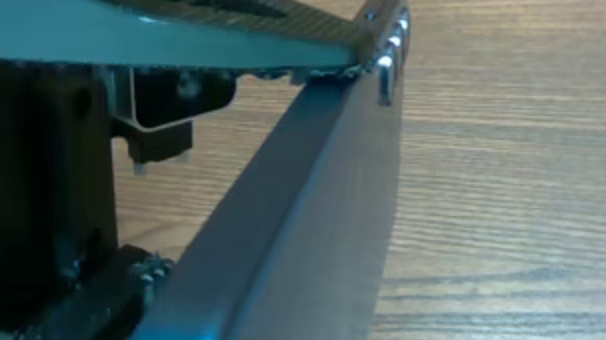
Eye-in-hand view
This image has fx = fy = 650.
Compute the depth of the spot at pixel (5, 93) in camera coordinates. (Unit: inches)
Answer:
5.4in
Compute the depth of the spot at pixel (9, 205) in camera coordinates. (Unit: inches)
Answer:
5.7in
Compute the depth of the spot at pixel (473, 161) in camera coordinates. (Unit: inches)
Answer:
15.7in
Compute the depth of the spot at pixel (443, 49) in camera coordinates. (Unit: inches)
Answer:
17.7in
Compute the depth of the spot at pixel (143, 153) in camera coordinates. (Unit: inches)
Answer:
8.0in
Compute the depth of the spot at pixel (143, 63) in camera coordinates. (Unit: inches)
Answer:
3.9in
